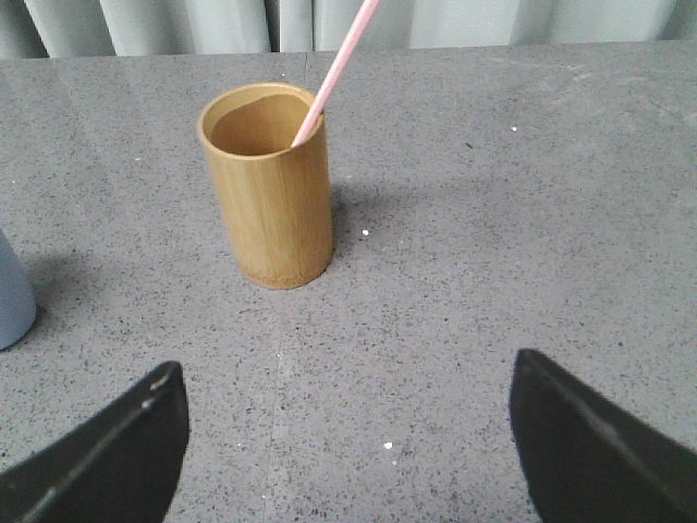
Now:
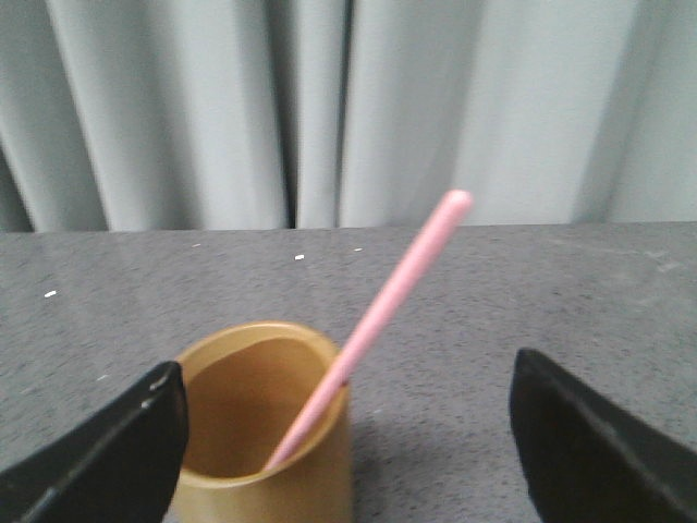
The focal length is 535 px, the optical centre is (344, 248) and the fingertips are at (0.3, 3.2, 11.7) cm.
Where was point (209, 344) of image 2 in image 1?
[225, 98]
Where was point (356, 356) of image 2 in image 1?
[329, 89]
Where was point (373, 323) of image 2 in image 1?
[339, 65]
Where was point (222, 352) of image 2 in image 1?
[237, 103]
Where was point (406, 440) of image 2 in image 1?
[369, 192]
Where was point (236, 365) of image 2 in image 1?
[249, 114]
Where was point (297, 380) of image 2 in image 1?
[292, 129]
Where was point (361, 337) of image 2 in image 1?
[332, 76]
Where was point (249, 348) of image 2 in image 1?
[256, 102]
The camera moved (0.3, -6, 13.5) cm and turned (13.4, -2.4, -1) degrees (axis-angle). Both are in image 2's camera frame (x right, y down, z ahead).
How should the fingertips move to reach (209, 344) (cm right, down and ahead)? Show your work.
In image 1: (225, 98)
Lens distortion: small
Without the rotation = (225, 98) rotated by (-13.4, 2.4, 1) degrees = (254, 226)
Parallax in y = 226 − 344 = -118 px
Pixels from centre = 226 − 248 = -22 px
Depth = (focal length × move down − pixels from centre × move ahead) / parallax = (535 × (-6) − (-22) × 13.5) / (-118) = (-3210 − (-297)) / (-118) = -2913 / (-118) = 24.7 cm
Right of the camera = (x − centre x) × depth / focal length = (209 − 344) × 24.7 / 535 = -6.2 cm
Down from the camera = (y − centre y) × depth / focal length = (344 − 248) × 24.7 / 535 = 4.4 cm
From the fingertips = (right, down, depth) − fingertips = (-6.2, 4.4, 24.7) − (0.3, 3.2, 11.7) = (-6.5, 1.2, 13.0) cm
Would the fingertips close on that exact spot? no
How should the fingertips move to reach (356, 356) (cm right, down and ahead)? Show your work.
In image 1: (329, 89)
Lens distortion: small
Without the rotation = (329, 89) rotated by (-13.4, 2.4, 1) degrees = (353, 219)
Parallax in y = 219 − 356 = -137 px
Pixels from centre = 219 − 248 = -29 px
Depth = (focal length × move down − pixels from centre × move ahead) / parallax = (535 × (-6) − (-29) × 13.5) / (-137) = (-3210 − (-391.5)) / (-137) = -2818.5 / (-137) = 20.6 cm
Right of the camera = (x − centre x) × depth / focal length = (356 − 344) × 20.6 / 535 = 0.5 cm
Down from the camera = (y − centre y) × depth / focal length = (356 − 248) × 20.6 / 535 = 4.2 cm
From the fingertips = (right, down, depth) − fingertips = (0.5, 4.2, 20.6) − (0.3, 3.2, 11.7) = (0.2, 1.0, 8.9) cm
Would the fingertips close on that exact spot? no
